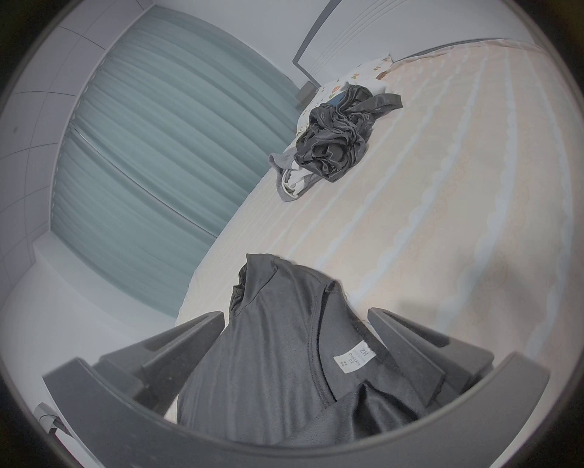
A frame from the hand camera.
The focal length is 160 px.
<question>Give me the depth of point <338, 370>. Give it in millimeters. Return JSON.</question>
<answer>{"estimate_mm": 114}</answer>
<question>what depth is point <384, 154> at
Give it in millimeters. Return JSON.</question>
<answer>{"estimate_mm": 233}</answer>
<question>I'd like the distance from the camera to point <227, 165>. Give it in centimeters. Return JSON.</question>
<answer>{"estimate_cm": 135.8}</answer>
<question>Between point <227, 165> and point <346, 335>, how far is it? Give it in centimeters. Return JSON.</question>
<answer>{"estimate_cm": 157.7}</answer>
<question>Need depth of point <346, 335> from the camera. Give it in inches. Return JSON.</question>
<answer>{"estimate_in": 5.2}</answer>
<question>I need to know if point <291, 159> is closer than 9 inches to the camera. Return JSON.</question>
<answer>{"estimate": false}</answer>
